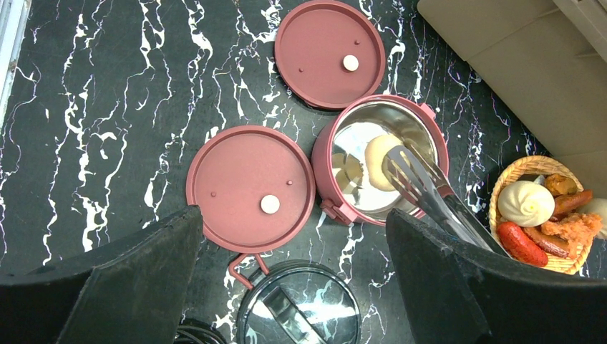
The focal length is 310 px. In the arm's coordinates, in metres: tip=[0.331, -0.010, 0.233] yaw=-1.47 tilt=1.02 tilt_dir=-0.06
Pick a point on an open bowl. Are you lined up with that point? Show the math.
Open bowl: at (321, 166)
Spot straight below the gripper: (249, 212)
Error right in the picture ≈ 0.072 m
Error up in the picture ≈ 0.050 m
Picture right, in the arm's axes = (cos(yaw), sin(yaw)) = (cos(-1.47), sin(-1.47)) = (0.101, -0.995)
Picture up, in the arm's axes = (-sin(yaw), cos(yaw)) = (0.995, 0.101)
Move = error right × picture right + error up × picture up = 0.072 × (0.101, -0.995) + 0.050 × (0.995, 0.101) = (0.057, -0.067) m
Target = tip + move = (0.331, -0.010) + (0.057, -0.067) = (0.388, -0.077) m
Distance to move = √(0.057² + (-0.067)²) = 0.088 m
Lined up (within 0.02 m)? 0.088 ≥ 0.02, so no
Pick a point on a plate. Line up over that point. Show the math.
Plate: at (499, 187)
Spot straight below the gripper: (249, 212)
Error right in the picture ≈ 0.331 m
Error up in the picture ≈ 0.034 m
Picture right, in the arm's axes = (cos(yaw), sin(yaw)) = (cos(-1.47), sin(-1.47)) = (0.101, -0.995)
Picture up, in the arm's axes = (-sin(yaw), cos(yaw)) = (0.995, 0.101)
Move = error right × picture right + error up × picture up = 0.331 × (0.101, -0.995) + 0.034 × (0.995, 0.101) = (0.067, -0.326) m
Target = tip + move = (0.331, -0.010) + (0.067, -0.326) = (0.398, -0.336) m
Distance to move = √(0.067² + (-0.326)²) = 0.333 m
Lined up before moving (within 0.02 m)? 0.333 ≥ 0.02, so no
